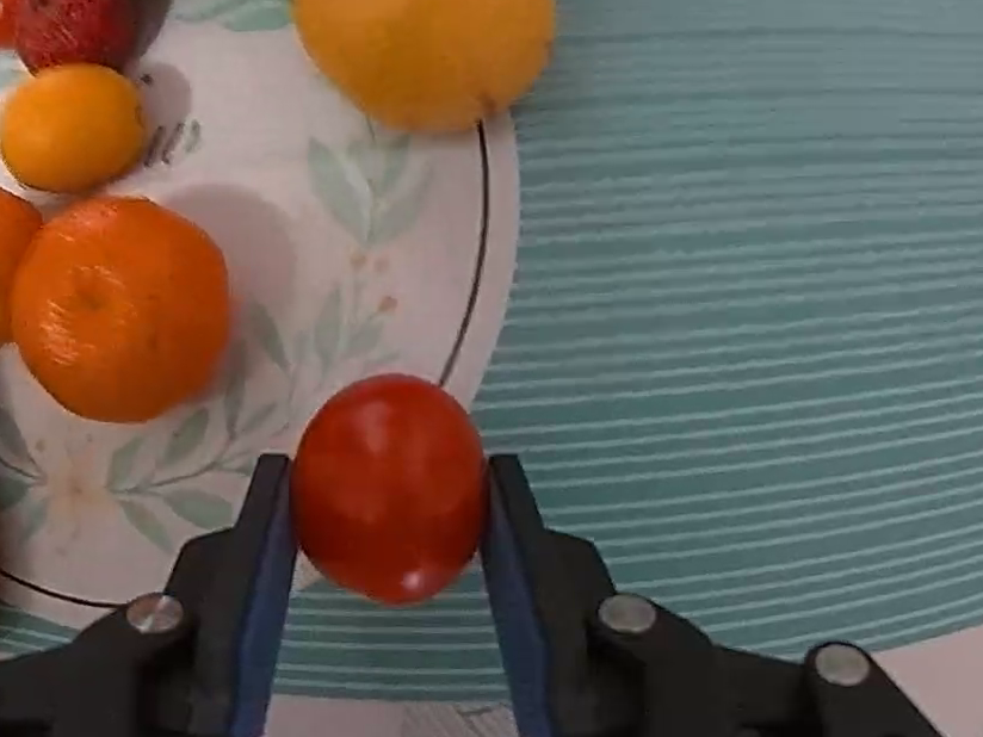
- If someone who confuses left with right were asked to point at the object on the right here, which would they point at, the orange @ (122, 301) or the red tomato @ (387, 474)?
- The orange.
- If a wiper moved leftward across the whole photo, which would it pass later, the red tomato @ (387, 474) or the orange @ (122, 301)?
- The orange.
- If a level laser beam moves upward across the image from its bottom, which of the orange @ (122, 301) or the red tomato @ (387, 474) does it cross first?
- The red tomato.
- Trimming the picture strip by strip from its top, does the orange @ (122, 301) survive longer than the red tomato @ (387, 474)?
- No.
